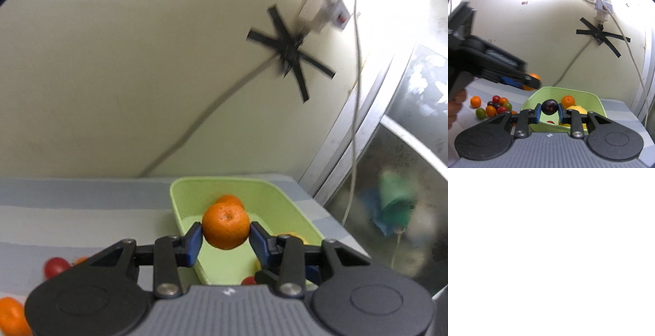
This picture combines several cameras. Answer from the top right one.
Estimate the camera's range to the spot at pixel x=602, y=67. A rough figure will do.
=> 33 cm
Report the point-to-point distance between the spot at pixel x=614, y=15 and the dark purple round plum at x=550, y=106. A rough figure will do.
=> 42 cm
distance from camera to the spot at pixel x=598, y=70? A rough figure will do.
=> 34 cm
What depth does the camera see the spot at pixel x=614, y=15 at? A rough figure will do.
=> 25 cm
